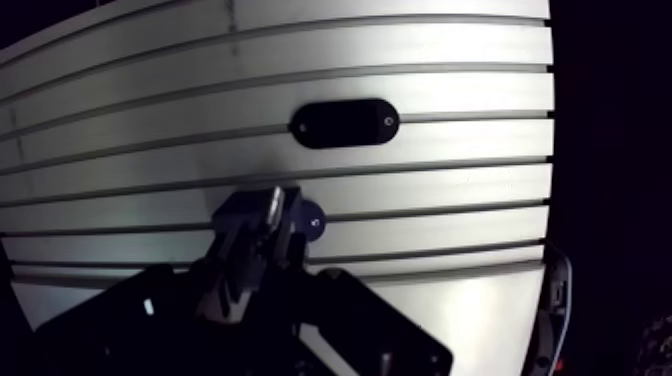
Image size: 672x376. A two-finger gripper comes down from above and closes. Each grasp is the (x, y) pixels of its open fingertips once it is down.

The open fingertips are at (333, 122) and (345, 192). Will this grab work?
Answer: No

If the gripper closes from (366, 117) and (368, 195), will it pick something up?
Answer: No

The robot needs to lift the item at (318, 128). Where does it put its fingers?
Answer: [[340, 89], [346, 155]]

